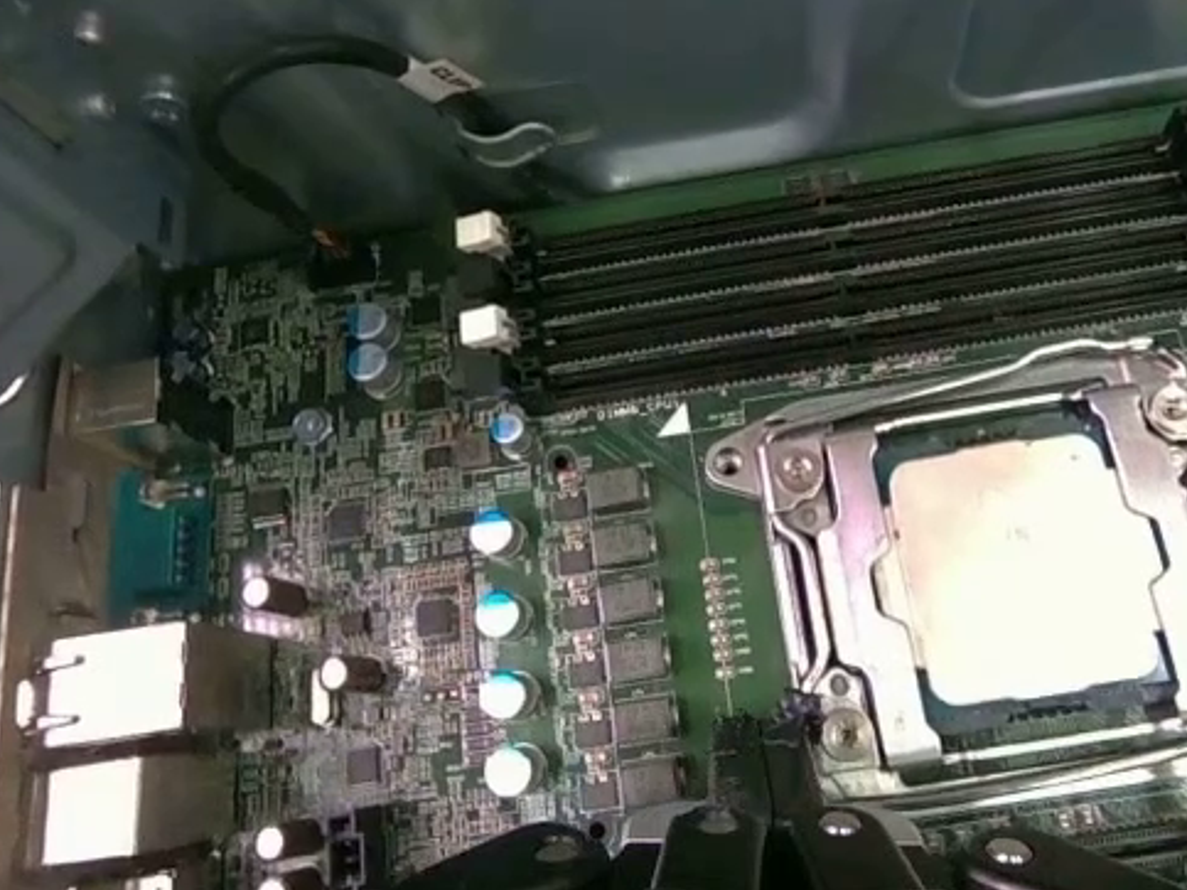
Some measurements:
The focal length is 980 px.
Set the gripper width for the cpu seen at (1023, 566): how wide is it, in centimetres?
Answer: 4.9 cm
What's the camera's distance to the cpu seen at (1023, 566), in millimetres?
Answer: 169 mm
